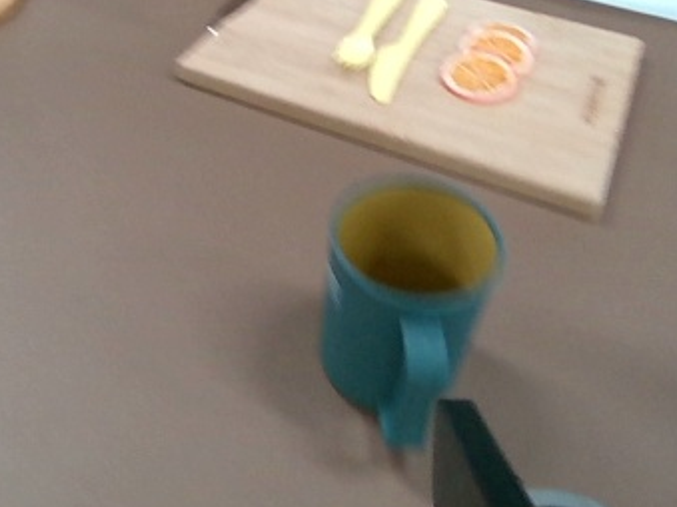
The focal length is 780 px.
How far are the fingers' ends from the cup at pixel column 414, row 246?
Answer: Measured at the fingertips, my distance to the cup at pixel column 414, row 246 is 25 cm.
